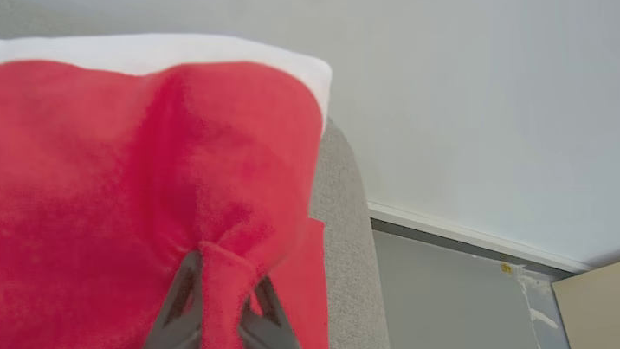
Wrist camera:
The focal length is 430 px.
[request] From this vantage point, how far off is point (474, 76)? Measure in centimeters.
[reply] 50.6 cm
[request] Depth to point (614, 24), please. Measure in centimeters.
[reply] 48.0 cm
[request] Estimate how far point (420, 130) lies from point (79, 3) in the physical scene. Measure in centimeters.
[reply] 40.1 cm
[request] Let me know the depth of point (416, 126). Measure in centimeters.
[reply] 56.2 cm
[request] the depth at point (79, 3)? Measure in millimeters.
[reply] 394 mm
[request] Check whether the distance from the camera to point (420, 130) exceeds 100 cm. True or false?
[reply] false
